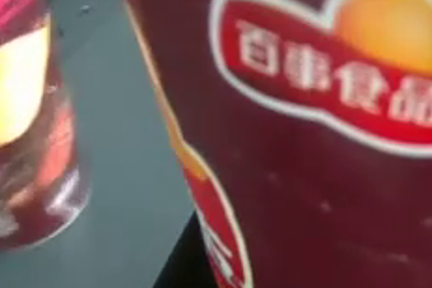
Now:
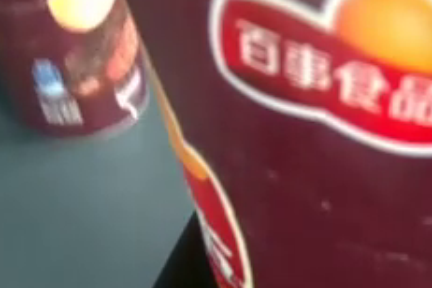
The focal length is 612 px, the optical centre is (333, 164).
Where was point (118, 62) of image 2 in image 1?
[51, 168]
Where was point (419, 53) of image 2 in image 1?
moved
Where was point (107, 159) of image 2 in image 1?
[46, 263]
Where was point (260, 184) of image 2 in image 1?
on the gripper
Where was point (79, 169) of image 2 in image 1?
[16, 277]
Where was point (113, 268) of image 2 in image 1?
out of view
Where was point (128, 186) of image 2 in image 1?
out of view
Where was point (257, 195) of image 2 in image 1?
on the gripper
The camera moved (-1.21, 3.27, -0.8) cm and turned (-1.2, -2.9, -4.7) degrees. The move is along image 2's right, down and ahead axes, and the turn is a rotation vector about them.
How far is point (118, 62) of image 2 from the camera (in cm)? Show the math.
In image 1: (51, 168)
Lens distortion: small
With the camera's turn undone = (51, 168) rotated by (1.2, 2.9, 4.7) degrees = (89, 134)
Parallax in y = 134 - 62 = 72 px
Pixels from centre = 134 - 164 = -30 px
Depth = (focal length * move down - pixels from centre * move ahead) / parallax = (612 * 3.27 - (-30) * (-0.8)) / 72 = (2001.24 - 24) / 72 = 1977.24 / 72 = 27.5 cm
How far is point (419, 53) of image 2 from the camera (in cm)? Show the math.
In image 1: it moved, so can't triangulate
Depth: about 3.7 cm
